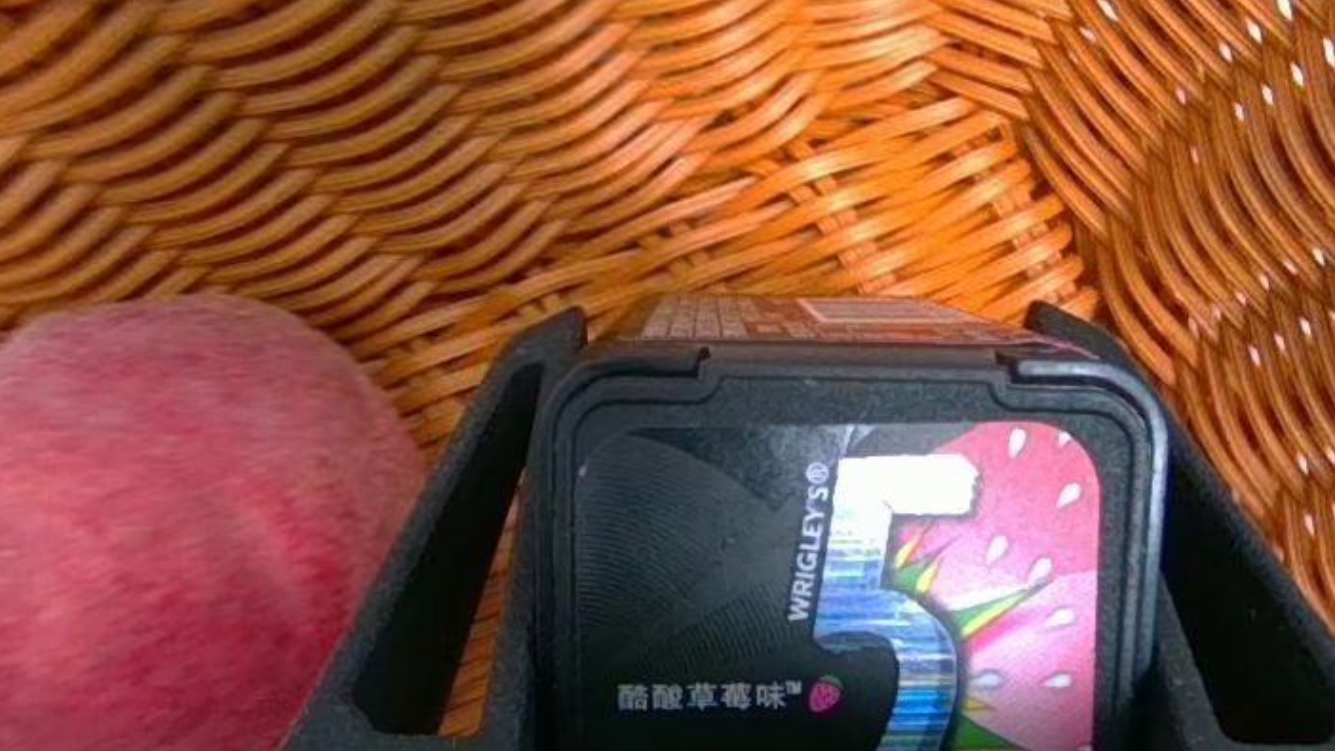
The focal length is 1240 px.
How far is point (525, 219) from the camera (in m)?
0.190
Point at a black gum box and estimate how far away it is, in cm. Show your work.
Position in the image: (845, 487)
Edge pixels: (541, 619), (1148, 653)
Size in pixels = √((1148 − 541)² + (653 − 619)²) = 608 px
True size ≈ 3.9 cm
Distance = focal length × true size / size in pixels = 1240 × 3.9 / 608 = 8.0 cm
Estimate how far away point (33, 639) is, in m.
0.134
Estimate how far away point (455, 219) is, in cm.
18.5
